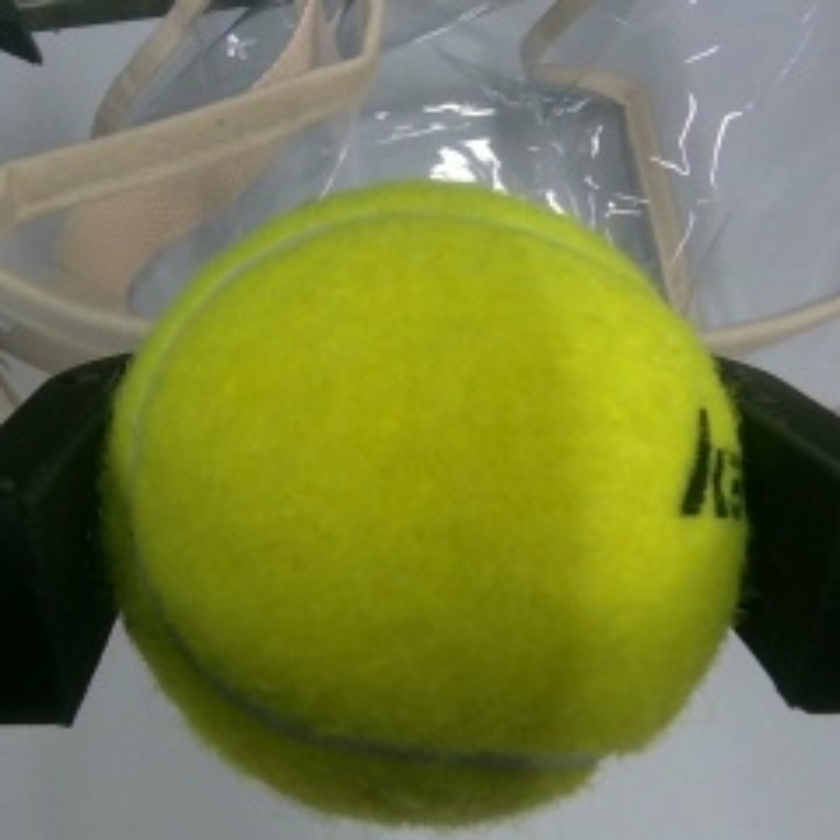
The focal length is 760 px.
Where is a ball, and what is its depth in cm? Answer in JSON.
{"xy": [421, 502], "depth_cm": 6.8}
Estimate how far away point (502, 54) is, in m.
0.340
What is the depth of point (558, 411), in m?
0.071
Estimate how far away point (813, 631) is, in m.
0.074
